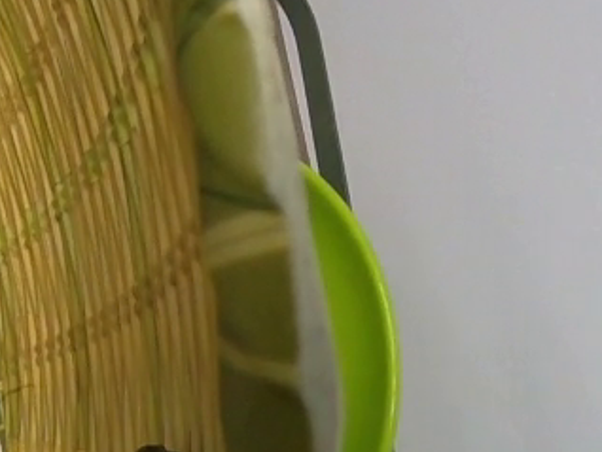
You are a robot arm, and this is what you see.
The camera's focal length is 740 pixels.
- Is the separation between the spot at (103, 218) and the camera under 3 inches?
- No
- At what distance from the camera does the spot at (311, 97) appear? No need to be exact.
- 10 inches
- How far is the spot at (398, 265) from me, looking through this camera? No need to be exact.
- 17 inches
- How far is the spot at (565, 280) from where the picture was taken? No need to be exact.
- 14 inches
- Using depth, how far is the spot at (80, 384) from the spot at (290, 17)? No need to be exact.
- 6 inches
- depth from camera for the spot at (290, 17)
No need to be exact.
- 10 inches
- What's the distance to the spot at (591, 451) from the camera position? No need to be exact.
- 14 inches
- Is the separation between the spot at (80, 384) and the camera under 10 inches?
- Yes
